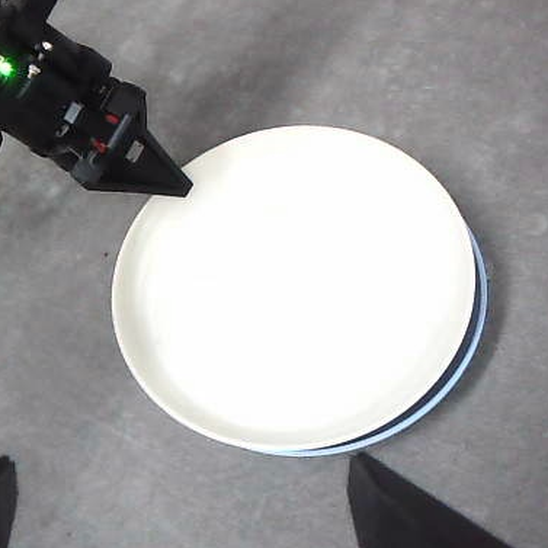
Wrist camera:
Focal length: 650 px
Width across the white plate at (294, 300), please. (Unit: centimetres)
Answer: roughly 21.1 cm
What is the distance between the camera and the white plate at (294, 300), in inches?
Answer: roughly 15.8 in
